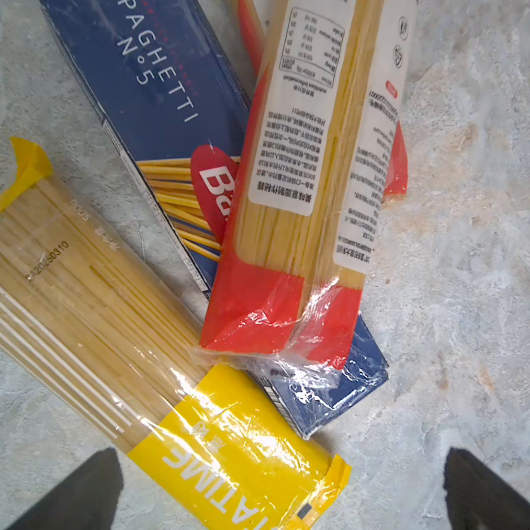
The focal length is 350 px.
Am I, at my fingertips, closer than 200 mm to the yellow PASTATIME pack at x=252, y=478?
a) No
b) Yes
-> b) Yes
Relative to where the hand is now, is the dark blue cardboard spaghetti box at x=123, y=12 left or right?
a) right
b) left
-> b) left
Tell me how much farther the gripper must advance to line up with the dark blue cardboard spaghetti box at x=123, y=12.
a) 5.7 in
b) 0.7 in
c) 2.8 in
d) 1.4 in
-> a) 5.7 in
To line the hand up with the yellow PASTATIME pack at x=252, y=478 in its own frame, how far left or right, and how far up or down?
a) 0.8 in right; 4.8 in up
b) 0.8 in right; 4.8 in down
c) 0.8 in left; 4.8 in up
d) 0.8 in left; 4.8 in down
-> d) 0.8 in left; 4.8 in down
